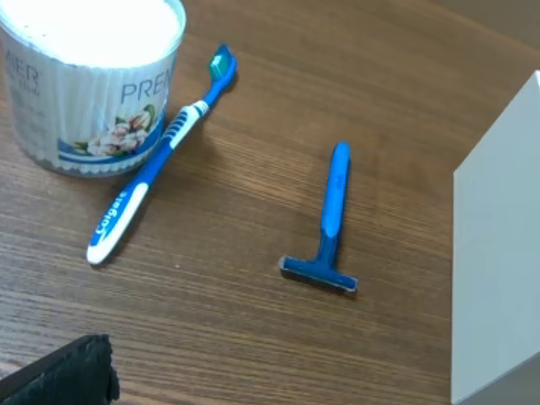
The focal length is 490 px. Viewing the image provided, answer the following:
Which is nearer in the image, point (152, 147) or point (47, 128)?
point (47, 128)

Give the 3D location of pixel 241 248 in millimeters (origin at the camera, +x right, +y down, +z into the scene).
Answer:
(-14, 24, 273)

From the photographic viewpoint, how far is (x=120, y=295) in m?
0.241

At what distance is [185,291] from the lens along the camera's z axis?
0.249 meters

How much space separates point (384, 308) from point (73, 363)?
0.209 meters

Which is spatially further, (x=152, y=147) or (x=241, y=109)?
(x=241, y=109)

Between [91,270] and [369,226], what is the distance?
0.158m

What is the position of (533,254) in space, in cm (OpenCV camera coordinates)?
(12.7, 2.5, 22.1)

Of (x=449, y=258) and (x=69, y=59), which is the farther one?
(x=449, y=258)

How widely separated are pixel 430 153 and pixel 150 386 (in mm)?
259

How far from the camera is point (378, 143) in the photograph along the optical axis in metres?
0.362

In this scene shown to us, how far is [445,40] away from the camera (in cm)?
50.6

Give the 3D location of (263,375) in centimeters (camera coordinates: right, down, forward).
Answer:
(-0.2, 7.9, 23.2)

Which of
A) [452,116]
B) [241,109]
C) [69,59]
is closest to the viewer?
[69,59]

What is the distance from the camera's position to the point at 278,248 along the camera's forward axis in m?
0.279

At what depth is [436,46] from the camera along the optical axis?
0.490m

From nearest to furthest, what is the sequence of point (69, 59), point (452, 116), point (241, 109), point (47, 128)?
point (69, 59) < point (47, 128) < point (241, 109) < point (452, 116)

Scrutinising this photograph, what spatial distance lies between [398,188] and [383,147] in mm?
41

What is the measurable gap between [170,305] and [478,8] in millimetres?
511

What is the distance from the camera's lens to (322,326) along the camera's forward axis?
0.838ft

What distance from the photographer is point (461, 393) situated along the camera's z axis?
238 millimetres

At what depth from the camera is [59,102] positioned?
9.20 inches

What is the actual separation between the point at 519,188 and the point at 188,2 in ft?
0.967
